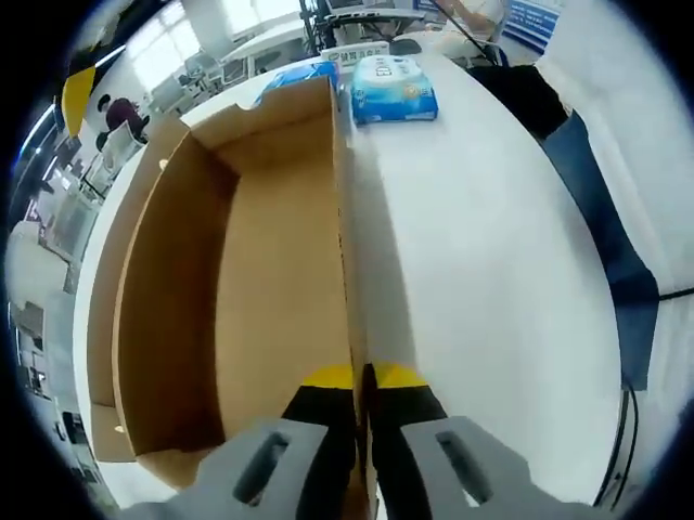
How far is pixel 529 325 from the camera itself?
136 mm

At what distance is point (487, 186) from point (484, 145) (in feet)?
0.223

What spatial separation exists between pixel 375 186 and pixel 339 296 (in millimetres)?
105

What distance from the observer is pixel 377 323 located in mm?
155

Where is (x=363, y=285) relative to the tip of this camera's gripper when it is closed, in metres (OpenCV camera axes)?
(0.005, -0.034, 0.043)

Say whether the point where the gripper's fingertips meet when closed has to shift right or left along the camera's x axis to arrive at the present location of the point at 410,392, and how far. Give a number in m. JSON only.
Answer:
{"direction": "right", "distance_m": 0.022}

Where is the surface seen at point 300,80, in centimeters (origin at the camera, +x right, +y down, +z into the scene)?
(-5.0, -15.4, 14.2)

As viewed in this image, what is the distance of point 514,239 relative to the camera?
0.164 metres

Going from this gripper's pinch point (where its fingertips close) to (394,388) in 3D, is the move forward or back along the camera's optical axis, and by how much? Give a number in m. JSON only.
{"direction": "back", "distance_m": 0.043}

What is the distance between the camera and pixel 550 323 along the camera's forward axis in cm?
13.3

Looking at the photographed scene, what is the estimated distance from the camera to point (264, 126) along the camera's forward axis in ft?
0.579

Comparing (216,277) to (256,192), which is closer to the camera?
(216,277)

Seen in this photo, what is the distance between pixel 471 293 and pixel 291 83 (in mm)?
224

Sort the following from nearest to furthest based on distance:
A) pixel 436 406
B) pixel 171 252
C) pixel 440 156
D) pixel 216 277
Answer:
pixel 436 406, pixel 171 252, pixel 216 277, pixel 440 156

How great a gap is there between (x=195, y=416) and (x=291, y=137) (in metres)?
0.277

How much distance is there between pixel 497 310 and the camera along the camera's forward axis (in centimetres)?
14.6

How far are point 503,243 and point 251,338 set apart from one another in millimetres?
221

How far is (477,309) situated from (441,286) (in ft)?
0.107

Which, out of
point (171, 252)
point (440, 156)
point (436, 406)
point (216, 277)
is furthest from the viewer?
point (440, 156)

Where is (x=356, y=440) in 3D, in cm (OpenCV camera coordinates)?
(-0.2, 6.5, 6.5)

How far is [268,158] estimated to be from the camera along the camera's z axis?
216mm

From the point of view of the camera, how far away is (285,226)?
0.194 metres

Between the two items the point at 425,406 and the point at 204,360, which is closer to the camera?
the point at 425,406

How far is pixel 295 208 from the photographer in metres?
0.201

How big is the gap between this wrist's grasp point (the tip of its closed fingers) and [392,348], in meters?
0.035

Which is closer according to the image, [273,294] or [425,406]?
[425,406]

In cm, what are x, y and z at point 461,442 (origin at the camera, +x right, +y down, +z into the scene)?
(3.0, 5.3, 4.7)
